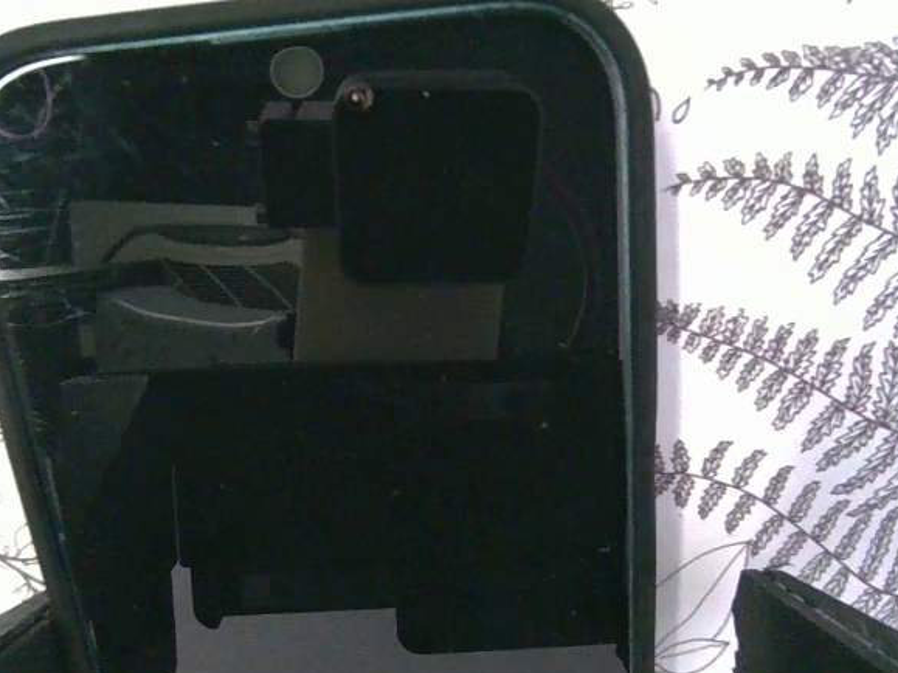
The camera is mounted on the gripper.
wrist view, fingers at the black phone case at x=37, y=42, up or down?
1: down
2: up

2

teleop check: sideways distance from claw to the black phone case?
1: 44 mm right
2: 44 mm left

2

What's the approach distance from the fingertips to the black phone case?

11 mm

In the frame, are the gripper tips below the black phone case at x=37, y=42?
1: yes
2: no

1

